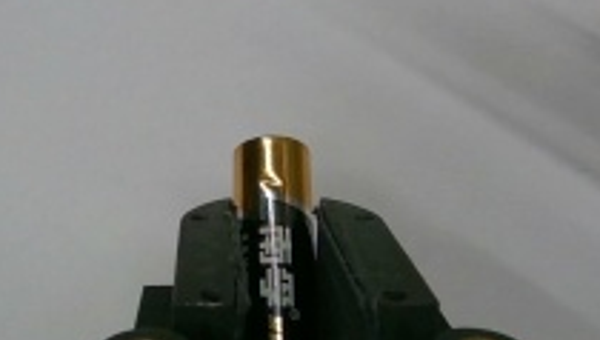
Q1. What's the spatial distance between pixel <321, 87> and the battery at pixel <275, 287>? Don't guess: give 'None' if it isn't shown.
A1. About 0.074 metres.

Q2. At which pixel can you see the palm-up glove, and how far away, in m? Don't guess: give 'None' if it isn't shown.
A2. None

